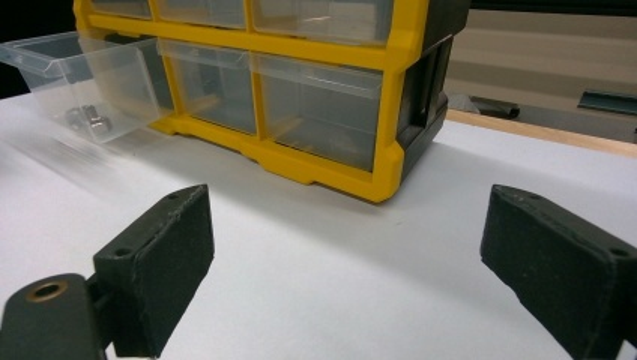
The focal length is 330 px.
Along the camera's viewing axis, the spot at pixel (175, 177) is 30 cm out.
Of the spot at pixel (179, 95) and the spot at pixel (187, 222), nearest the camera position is the spot at pixel (187, 222).
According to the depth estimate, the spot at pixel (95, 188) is 29 cm from the camera.
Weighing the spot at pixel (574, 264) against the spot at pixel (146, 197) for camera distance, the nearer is the spot at pixel (574, 264).
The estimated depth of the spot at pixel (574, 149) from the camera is 35 cm.
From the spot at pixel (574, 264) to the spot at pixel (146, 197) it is 29 cm.
